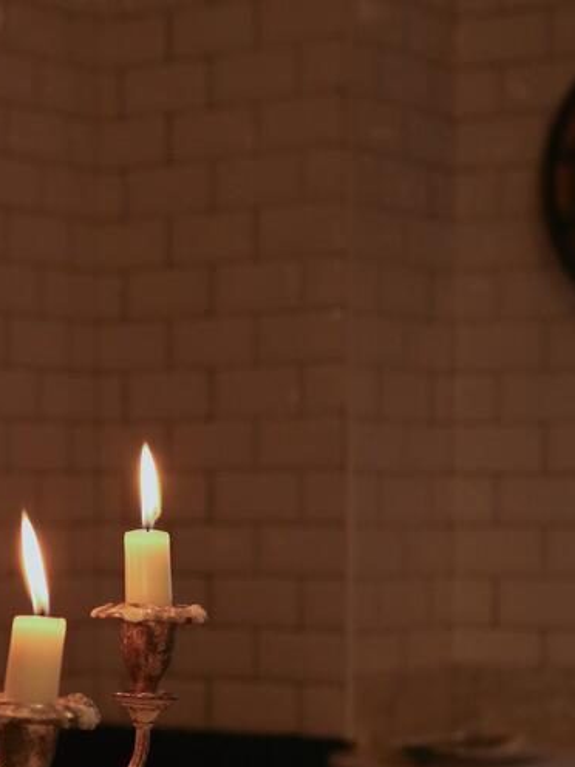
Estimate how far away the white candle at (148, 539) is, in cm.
128.2
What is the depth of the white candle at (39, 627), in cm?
115.3
